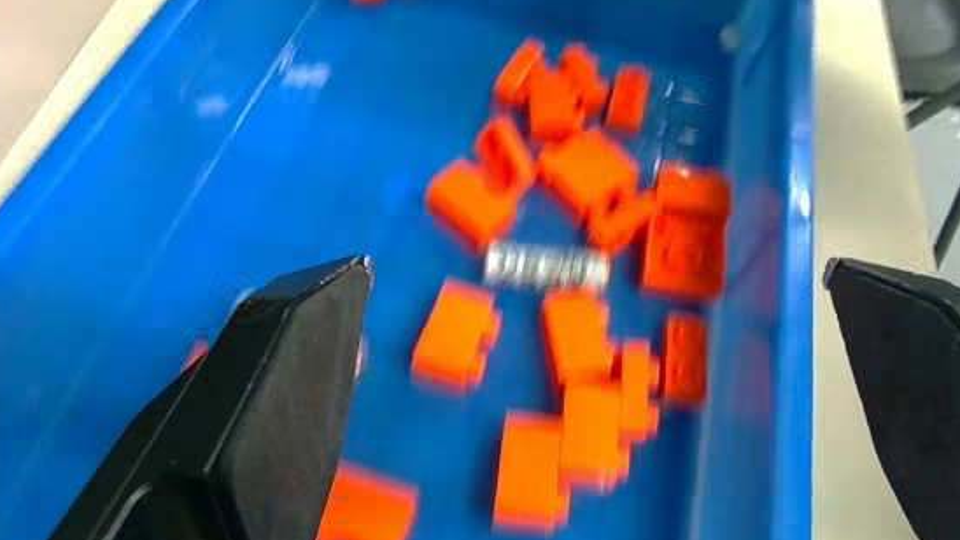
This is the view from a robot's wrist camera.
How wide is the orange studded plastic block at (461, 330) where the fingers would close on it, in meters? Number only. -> 0.022
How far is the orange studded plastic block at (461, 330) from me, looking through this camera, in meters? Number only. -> 0.225
